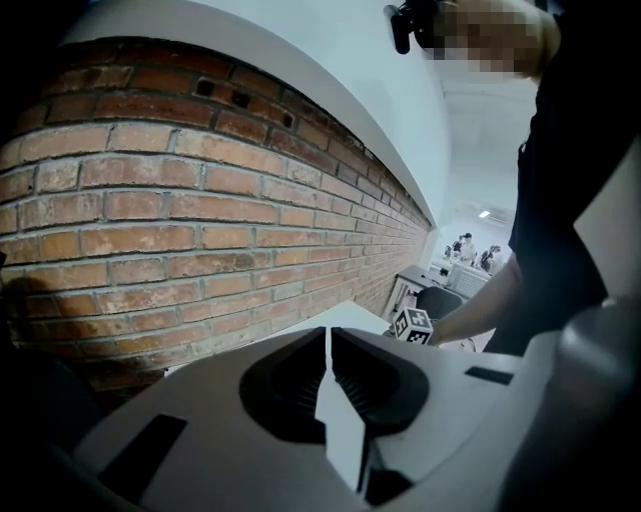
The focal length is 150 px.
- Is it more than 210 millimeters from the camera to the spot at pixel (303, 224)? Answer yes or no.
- Yes.
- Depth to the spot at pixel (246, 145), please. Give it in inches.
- 10.0 inches.
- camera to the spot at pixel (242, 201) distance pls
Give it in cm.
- 29.4 centimeters.
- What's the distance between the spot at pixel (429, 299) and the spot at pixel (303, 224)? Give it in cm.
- 133.1 centimeters.
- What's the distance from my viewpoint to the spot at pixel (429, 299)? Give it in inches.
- 45.4 inches.
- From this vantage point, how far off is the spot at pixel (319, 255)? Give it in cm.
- 52.8 centimeters.
